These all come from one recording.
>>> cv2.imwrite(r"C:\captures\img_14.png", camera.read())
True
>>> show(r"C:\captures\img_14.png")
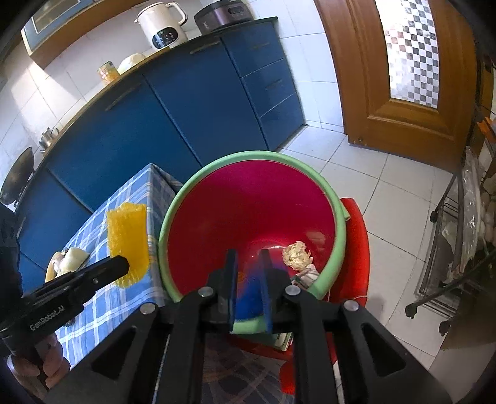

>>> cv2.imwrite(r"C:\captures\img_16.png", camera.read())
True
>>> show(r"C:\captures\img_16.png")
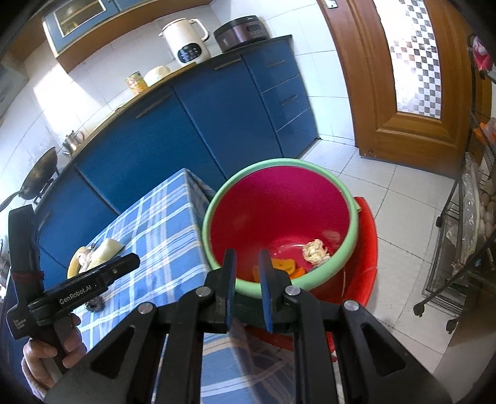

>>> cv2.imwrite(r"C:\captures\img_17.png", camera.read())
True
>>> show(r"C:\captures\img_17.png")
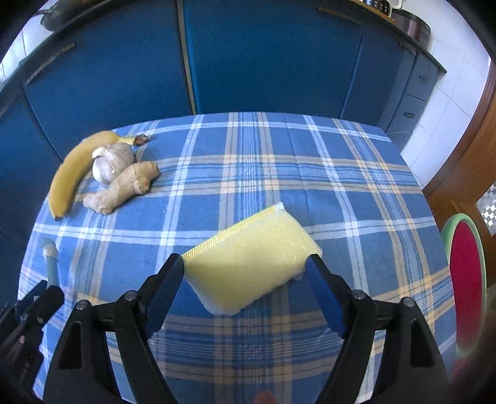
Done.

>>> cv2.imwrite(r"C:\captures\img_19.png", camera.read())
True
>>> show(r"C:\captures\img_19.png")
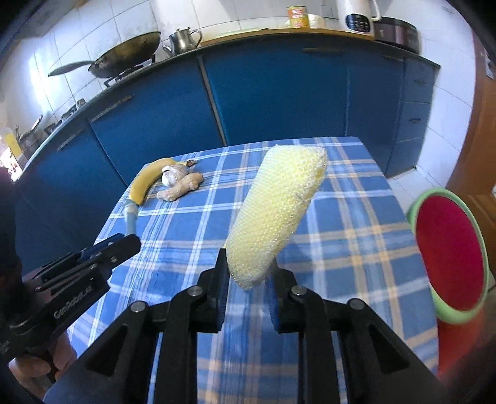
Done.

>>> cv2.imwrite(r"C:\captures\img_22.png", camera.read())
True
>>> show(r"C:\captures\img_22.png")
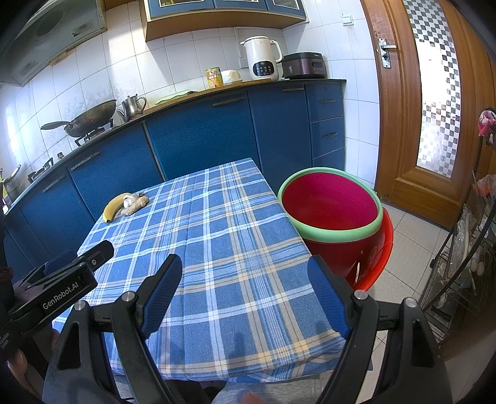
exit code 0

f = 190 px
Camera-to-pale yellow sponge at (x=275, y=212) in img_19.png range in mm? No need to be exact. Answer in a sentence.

It's about 86 millimeters away.

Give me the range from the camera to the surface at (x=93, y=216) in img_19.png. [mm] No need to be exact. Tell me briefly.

Roughly 616 millimeters from the viewpoint.

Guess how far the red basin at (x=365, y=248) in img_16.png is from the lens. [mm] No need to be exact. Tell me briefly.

Roughly 225 millimeters.

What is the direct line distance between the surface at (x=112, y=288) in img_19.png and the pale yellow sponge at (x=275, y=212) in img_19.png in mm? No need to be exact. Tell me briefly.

Estimated: 288 millimeters.

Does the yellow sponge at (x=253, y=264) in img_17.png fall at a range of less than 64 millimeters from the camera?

No.

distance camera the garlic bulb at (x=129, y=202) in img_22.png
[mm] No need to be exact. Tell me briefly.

Estimated at 483 millimeters.

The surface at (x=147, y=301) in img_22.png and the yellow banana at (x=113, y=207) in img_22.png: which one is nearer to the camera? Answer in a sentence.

The surface at (x=147, y=301) in img_22.png is closer to the camera.

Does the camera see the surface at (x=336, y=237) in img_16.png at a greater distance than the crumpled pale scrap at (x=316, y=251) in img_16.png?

No.

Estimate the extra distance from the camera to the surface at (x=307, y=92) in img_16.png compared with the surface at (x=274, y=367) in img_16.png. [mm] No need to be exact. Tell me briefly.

819 millimeters farther.

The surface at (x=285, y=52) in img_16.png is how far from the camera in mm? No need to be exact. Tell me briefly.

Somewhere near 823 millimeters.

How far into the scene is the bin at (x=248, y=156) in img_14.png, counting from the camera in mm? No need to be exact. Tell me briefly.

Roughly 288 millimeters from the viewpoint.

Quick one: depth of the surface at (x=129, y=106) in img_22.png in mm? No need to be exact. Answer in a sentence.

It's about 833 millimeters away.

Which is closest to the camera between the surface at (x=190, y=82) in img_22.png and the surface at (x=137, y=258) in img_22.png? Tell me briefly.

Closer: the surface at (x=137, y=258) in img_22.png

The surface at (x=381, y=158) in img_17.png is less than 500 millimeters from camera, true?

Yes.

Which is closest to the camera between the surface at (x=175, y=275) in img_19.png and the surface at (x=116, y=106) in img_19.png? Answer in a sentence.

It looks like the surface at (x=175, y=275) in img_19.png is nearer.

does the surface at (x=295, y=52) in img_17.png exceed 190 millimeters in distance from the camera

Yes.

